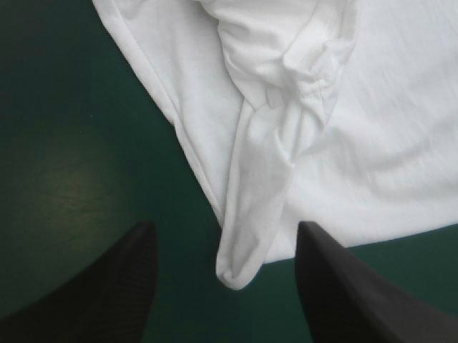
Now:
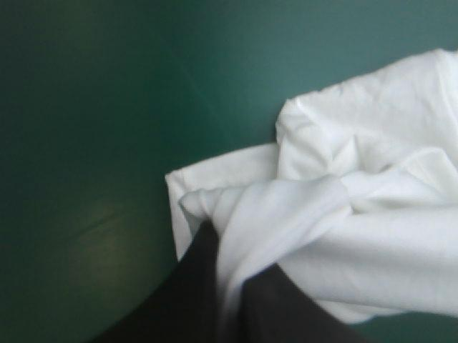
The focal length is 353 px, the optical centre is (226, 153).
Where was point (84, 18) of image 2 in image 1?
out of view
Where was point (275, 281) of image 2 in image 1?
on the gripper
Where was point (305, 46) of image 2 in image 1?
out of view
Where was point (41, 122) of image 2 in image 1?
out of view
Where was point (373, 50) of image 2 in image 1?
out of view
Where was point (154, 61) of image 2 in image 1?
out of view
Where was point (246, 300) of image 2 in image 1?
on the gripper
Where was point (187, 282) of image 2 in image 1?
on the gripper
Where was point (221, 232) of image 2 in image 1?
moved
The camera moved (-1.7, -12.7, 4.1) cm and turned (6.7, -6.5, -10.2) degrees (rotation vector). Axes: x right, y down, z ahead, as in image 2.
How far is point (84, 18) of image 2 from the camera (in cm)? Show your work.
In image 1: out of view, so can't triangulate
Depth: about 22.4 cm
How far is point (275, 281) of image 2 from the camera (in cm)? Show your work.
In image 1: it moves with the camera, so can't triangulate
Depth: about 8.0 cm
